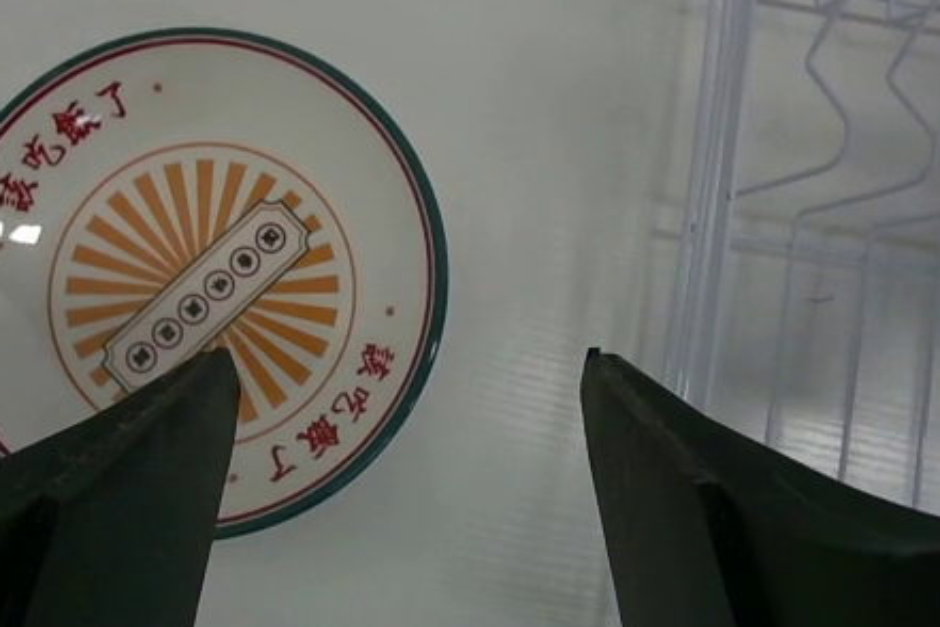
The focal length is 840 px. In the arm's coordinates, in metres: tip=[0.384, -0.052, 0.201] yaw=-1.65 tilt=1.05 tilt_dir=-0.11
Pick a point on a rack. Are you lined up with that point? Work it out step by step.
Rack: pixel (896, 235)
Where the gripper would land, going straight down: (402, 395)
Error right in the image ≈ 0.210 m
Error up in the image ≈ 0.066 m
Image right, in the arm's axes = (cos(yaw), sin(yaw)) = (cos(-1.65), sin(-1.65)) = (-0.079, -0.997)
Image up, in the arm's axes = (-sin(yaw), cos(yaw)) = (0.997, -0.079)
Move = error right * image right + error up * image up = 0.210 * (-0.079, -0.997) + 0.066 * (0.997, -0.079) = (0.049, -0.215) m
Goal = tip + move = (0.384, -0.052) + (0.049, -0.215) = (0.433, -0.267) m
Distance to move = sqrt(0.049^2 + (-0.215)^2) = 0.221 m
Lined up (within 0.02 m)? 0.221 >= 0.02, so no
